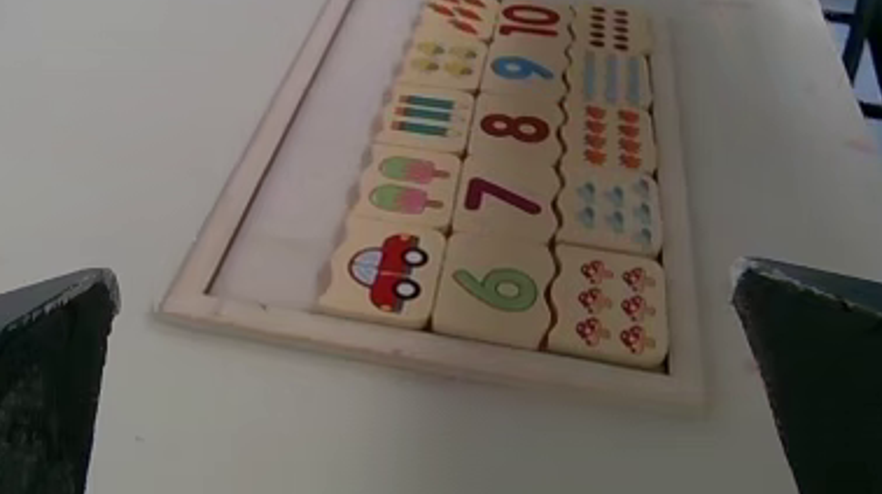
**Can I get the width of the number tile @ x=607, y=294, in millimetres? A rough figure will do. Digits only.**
29

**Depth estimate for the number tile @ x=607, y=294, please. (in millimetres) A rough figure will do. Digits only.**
230

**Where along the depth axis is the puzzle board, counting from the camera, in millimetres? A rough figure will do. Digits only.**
261

